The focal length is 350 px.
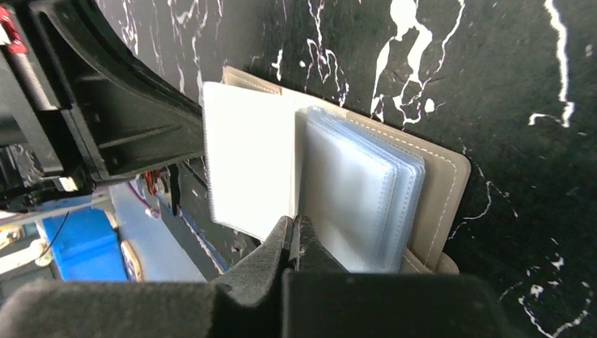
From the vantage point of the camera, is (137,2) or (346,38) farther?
(137,2)

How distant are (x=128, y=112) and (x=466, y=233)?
193mm

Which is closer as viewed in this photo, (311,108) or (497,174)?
(497,174)

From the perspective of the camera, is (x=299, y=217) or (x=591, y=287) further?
(x=299, y=217)

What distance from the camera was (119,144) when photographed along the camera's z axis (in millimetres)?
222

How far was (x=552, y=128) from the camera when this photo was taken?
99 mm

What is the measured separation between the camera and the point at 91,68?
196 mm

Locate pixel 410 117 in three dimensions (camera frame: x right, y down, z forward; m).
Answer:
(0.043, -0.020, 0.135)

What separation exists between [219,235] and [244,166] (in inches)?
5.74

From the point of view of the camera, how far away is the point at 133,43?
0.363m

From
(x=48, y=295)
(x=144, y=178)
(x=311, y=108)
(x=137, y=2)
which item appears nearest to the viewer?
(x=48, y=295)

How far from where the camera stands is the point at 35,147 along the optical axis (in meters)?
0.194

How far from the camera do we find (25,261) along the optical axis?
1.197 m

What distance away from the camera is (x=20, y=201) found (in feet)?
1.117

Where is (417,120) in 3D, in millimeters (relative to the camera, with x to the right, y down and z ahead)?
(46, -19, 133)

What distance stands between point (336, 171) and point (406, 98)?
0.137ft

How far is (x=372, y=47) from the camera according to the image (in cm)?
14.1

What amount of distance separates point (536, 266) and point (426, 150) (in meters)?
0.053

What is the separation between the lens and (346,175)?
0.149 m

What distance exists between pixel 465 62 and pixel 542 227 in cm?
5.8

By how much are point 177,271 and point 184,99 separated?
0.320m

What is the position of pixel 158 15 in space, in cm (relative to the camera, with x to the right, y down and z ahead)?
(-11.6, -12.7, 29.8)

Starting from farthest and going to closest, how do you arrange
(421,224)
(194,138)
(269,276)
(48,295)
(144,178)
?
(144,178)
(194,138)
(421,224)
(269,276)
(48,295)
